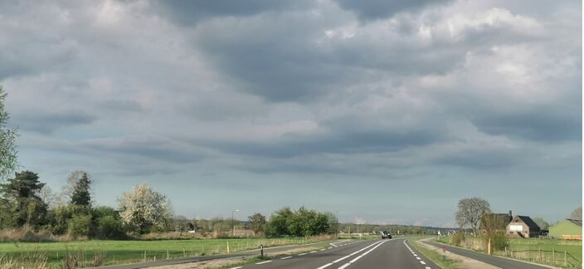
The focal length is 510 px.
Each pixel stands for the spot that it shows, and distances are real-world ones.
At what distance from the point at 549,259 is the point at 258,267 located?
25042 mm

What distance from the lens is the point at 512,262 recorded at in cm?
3469

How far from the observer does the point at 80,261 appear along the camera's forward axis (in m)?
28.6

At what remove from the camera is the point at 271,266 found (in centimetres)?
2695

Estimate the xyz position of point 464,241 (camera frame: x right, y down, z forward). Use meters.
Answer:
(25.67, 15.82, 75.50)

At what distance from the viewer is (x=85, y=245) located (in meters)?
72.1

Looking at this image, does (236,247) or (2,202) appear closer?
(236,247)

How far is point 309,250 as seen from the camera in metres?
52.1

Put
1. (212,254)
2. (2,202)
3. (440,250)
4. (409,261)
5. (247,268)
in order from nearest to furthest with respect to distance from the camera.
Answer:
1. (247,268)
2. (409,261)
3. (212,254)
4. (440,250)
5. (2,202)

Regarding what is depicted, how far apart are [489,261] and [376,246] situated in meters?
27.8

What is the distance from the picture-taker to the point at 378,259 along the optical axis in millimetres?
35031

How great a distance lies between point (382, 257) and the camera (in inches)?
1475

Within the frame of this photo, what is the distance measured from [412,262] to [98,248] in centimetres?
4187

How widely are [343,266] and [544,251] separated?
110 feet

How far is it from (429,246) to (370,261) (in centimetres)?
3715

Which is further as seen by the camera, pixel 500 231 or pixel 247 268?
pixel 500 231

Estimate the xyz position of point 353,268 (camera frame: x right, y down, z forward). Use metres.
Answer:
(3.16, 6.84, 25.98)

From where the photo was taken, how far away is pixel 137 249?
5919cm

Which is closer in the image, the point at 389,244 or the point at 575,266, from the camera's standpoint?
the point at 575,266

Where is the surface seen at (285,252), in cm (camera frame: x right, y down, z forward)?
(-55, 1042, 4484)

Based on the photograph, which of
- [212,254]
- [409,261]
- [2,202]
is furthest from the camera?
[2,202]

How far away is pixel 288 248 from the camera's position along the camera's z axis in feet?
183

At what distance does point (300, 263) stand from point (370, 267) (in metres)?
4.88
